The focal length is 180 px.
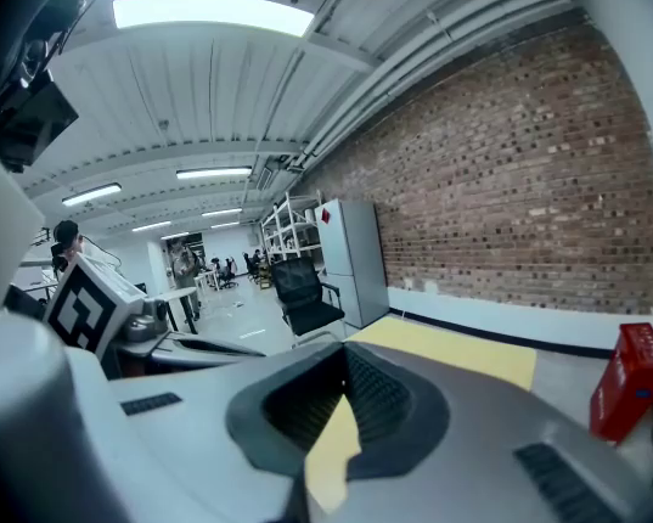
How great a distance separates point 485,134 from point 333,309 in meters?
1.945

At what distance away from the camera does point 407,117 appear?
4.546 ft

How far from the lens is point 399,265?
198.9cm

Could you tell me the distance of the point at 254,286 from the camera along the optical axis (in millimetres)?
5337

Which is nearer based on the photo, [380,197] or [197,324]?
[380,197]

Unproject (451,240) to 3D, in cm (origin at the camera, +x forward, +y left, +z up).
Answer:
(139.1, -109.6, 18.0)

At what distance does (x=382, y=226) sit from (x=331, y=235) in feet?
2.054

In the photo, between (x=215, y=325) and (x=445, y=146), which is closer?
(x=445, y=146)

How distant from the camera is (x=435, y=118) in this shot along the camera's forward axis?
46.01 inches

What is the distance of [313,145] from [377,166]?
38.17 inches

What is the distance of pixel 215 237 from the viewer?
16.922 ft

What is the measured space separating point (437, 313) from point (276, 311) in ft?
8.044

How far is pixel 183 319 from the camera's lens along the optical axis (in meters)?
3.248

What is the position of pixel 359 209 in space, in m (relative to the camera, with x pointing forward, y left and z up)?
(1.928, -0.353, 0.564)

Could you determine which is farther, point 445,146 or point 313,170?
point 313,170

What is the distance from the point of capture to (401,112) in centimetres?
142.0

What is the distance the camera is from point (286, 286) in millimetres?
1794

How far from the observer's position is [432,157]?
1.328 meters

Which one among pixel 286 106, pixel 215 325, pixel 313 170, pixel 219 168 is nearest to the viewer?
pixel 286 106

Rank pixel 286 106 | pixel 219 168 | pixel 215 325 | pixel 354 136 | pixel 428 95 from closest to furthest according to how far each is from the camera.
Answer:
pixel 428 95 < pixel 286 106 < pixel 354 136 < pixel 219 168 < pixel 215 325

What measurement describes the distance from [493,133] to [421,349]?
1.551 m

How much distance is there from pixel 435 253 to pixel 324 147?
6.582ft

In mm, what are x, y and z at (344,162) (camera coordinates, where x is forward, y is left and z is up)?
(2363, -236, 1391)
